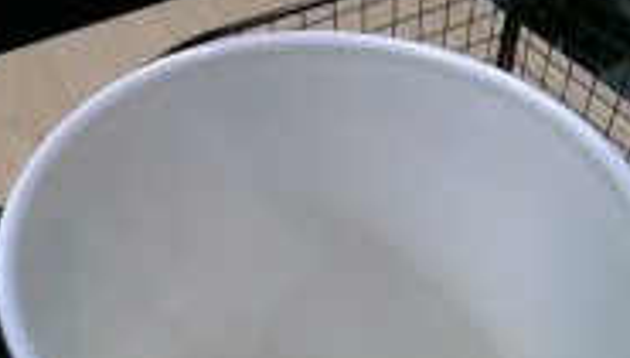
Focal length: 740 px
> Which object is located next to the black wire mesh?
A white, round, open container is next to the black wire mesh.
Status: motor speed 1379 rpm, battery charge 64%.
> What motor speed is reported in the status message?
1379 rpm
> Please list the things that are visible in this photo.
A round open container, a wire mesh structure and a wood-look surface.
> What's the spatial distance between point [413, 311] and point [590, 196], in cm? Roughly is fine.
4cm
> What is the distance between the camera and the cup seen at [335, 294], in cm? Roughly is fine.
12cm
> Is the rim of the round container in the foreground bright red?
No, the rim is white.
